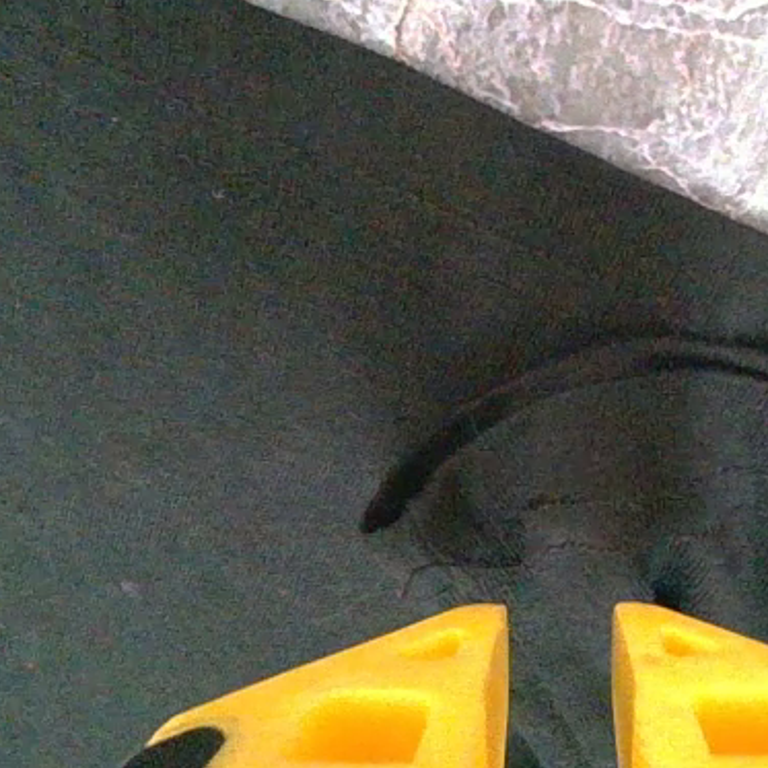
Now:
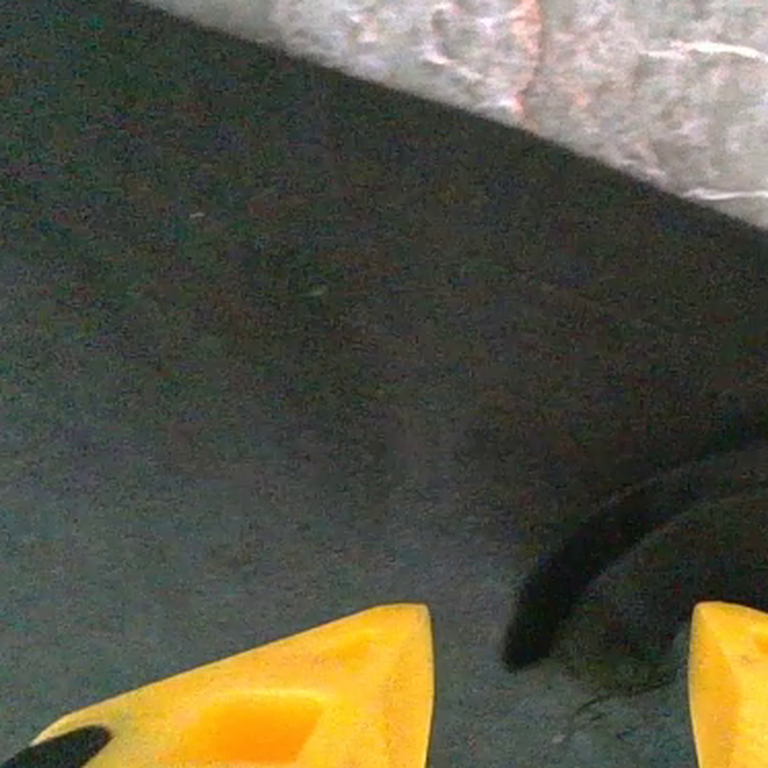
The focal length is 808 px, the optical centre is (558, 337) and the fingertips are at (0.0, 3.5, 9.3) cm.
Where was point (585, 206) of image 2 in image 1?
[449, 130]
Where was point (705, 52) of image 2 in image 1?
[548, 0]
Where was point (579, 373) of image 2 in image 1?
[443, 280]
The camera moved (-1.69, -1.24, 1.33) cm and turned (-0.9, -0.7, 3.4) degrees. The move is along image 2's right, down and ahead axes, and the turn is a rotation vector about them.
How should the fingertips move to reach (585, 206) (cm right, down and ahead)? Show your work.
Match in image 1: (449, 130)
Lens distortion: small
With the camera's turn undone = (449, 130) rotated by (0.9, 0.7, -3.4) degrees = (446, 123)
Shift in x = 446 - 585 = -139 px
Pixels from centre = 446 - 558 = -112 px
Depth = (focal length * move right - pixels from centre * move ahead) / shift = (808 * (-1.69) - (-112) * 1.33) / (-139) = (-1365.52 - (-148.96)) / (-139) = -1216.56 / (-139) = 8.8 cm
Right of the camera = (x - centre x) * depth / focal length = (585 - 558) * 8.8 / 808 = 0.3 cm
Down from the camera = (y - centre y) * depth / focal length = (206 - 337) * 8.8 / 808 = -1.4 cm
From the fingertips = (right, down, depth) - fingertips = (0.3, -1.4, 8.8) - (0.0, 3.5, 9.3) = (0.3, -4.9, -0.5) cm
Would the fingertips close on that exact spot? no
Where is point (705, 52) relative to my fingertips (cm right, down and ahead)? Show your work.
Match in image 1: (548, 0)
Lens distortion: small
With the camera's turn undone = (548, 0) rotated by (0.9, 0.7, -3.4) degrees = (537, -14)
Shift in x = 537 - 705 = -168 px
Pixels from centre = 537 - 558 = -21 px
Depth = (focal length * move right - pixels from centre * move ahead) / shift = (808 * (-1.69) - (-21) * 1.33) / (-168) = (-1365.52 - (-27.93)) / (-168) = -1337.59 / (-168) = 8.0 cm
Right of the camera = (x - centre x) * depth / focal length = (705 - 558) * 8.0 / 808 = 1.5 cm
Down from the camera = (y - centre y) * depth / focal length = (52 - 337) * 8.0 / 808 = -2.8 cm
From the fingertips = (right, down, depth) - fingertips = (1.5, -2.8, 8.0) - (0.0, 3.5, 9.3) = (1.5, -6.3, -1.3) cm
Would the fingertips close on that exact spot? no
